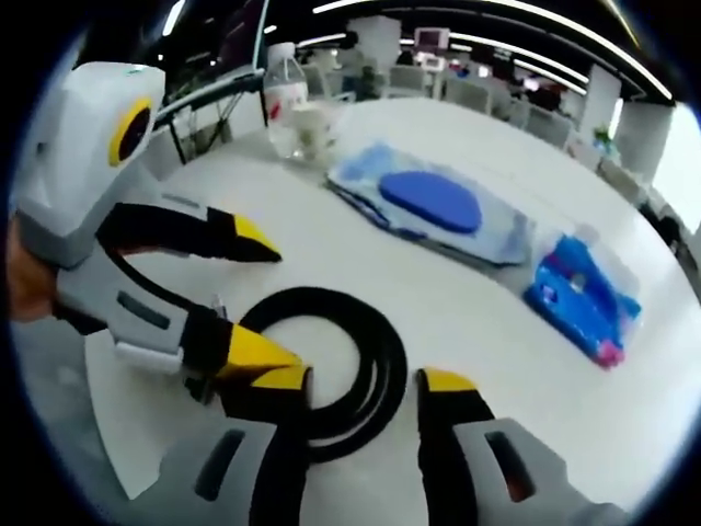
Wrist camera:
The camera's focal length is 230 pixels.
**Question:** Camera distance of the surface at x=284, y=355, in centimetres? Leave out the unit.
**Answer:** 11.0

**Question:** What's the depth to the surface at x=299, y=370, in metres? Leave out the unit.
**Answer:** 0.098

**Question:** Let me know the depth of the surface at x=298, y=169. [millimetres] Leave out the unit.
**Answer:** 279

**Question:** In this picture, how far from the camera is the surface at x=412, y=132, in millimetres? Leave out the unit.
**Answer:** 393

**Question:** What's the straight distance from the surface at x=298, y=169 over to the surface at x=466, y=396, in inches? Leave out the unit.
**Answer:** 11.8

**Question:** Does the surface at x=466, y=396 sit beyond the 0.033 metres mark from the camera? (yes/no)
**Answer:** Yes

